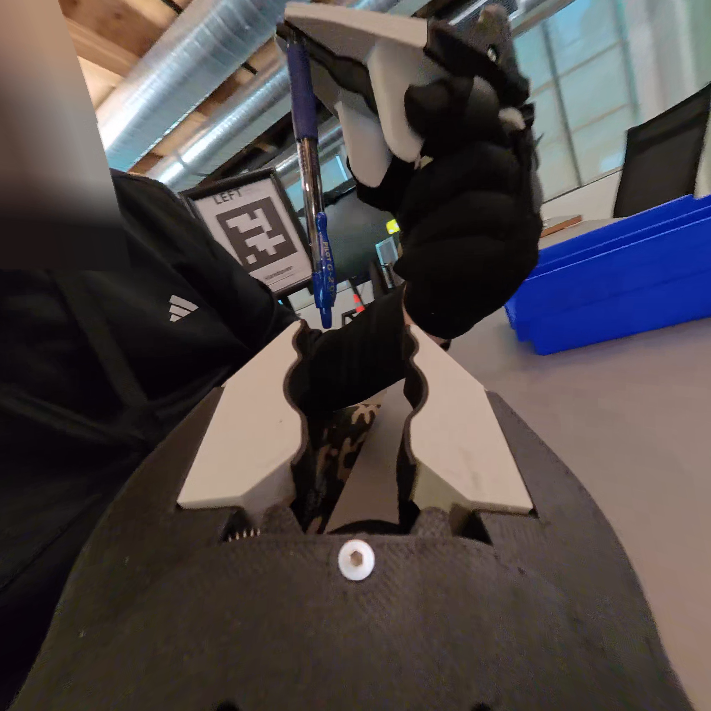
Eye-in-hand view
Query: I'd like to know the distance between the point at <512, 384> and the point at <225, 167>. (in millimeters) Just the number.
Result: 5527
Query: what is distance of the point at <512, 384> to the camera
(in millimeters) Just the number.
Result: 347
Query: How far back from the lens is the point at <527, 234> (millimeters)? Just the number.
Result: 168
Query: From the viewpoint of this shot, is the point at <530, 381> under 600 mm away? True or false?
Result: True
Query: Along the viewing direction, how far away is the point at <168, 377> (millimeters)? Just the number.
Result: 269
Query: What is the true 3D distance from the point at <530, 381> to the point at <520, 445> (millimeters)? Just the number.
Result: 304
Query: Can you tell how far the point at <570, 0> is from the camera (millimeters)? Just the number.
Result: 3532
